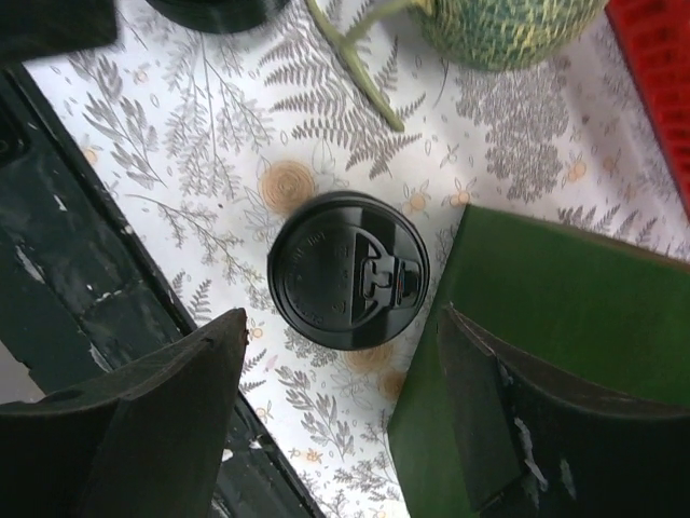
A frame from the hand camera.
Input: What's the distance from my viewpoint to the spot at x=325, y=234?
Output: Estimated at 21.8 cm.
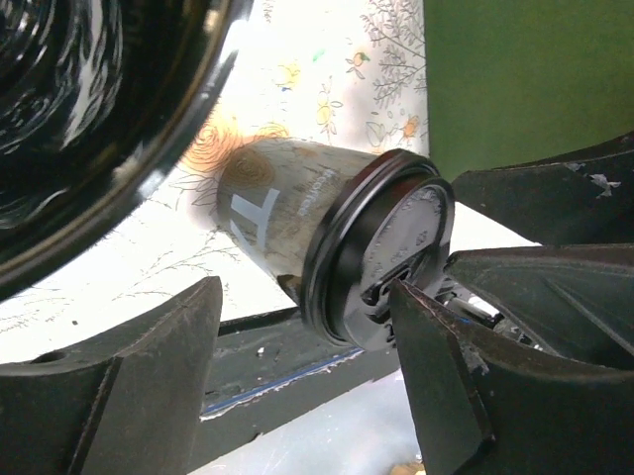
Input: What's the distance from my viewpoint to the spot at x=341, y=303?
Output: Estimated at 14.2 cm.
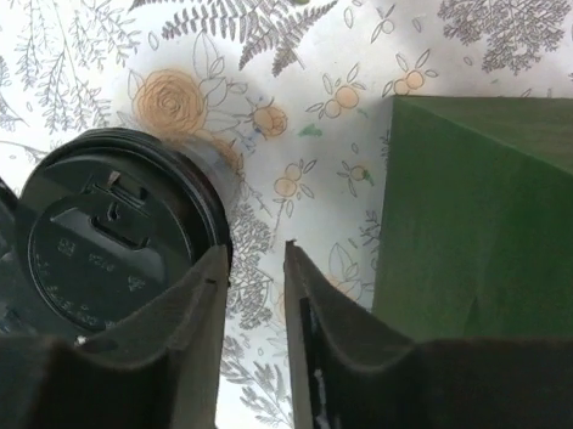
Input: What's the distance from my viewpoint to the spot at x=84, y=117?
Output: Estimated at 26.7 cm.
